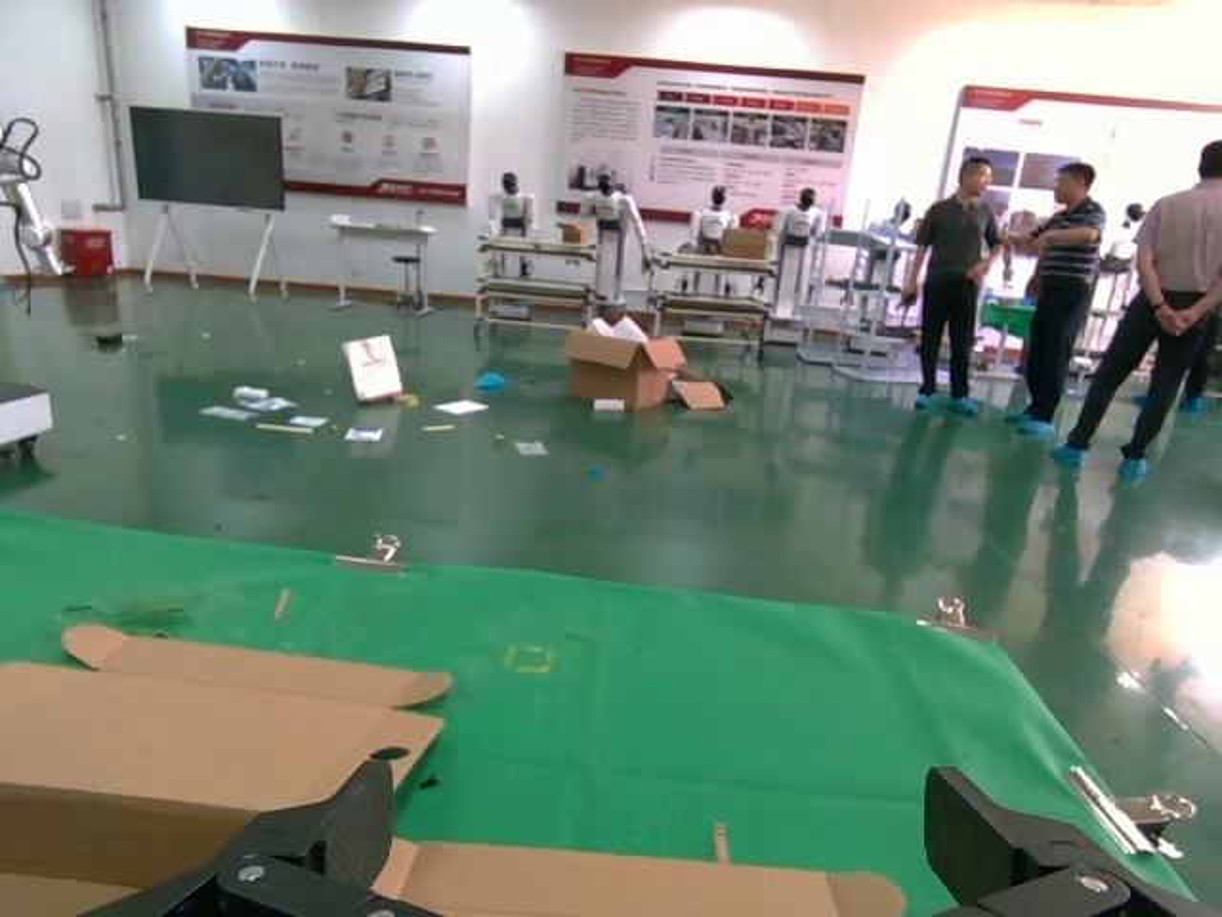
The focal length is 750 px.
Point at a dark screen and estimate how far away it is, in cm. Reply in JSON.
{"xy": [205, 157], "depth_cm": 610.4}
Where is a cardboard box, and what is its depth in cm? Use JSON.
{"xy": [617, 365], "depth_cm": 428.5}
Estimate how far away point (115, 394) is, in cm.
379.1
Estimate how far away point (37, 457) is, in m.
2.946
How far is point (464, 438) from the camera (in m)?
3.701
